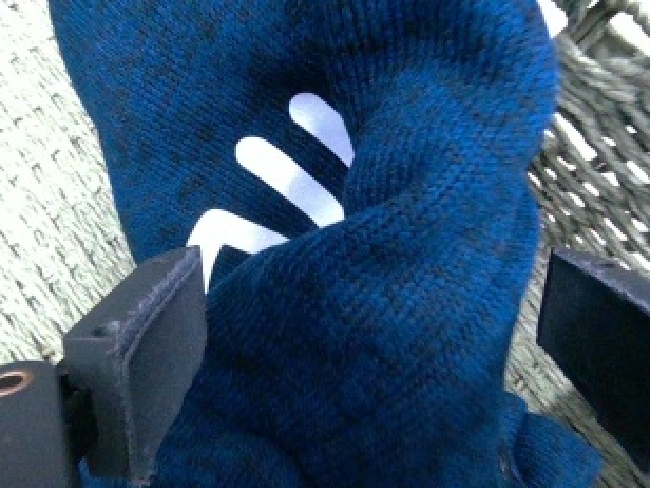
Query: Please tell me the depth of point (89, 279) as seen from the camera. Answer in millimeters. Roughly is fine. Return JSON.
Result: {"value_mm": 195}
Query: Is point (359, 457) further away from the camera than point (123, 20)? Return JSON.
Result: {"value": false}
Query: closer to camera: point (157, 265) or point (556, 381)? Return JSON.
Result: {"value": "point (157, 265)"}
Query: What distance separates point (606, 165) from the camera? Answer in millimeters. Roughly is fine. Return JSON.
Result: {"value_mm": 128}
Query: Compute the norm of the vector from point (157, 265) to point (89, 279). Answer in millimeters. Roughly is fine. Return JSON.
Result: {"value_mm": 133}
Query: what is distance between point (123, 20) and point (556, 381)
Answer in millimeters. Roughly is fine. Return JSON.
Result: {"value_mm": 195}
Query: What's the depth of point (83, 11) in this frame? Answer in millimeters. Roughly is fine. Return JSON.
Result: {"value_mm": 122}
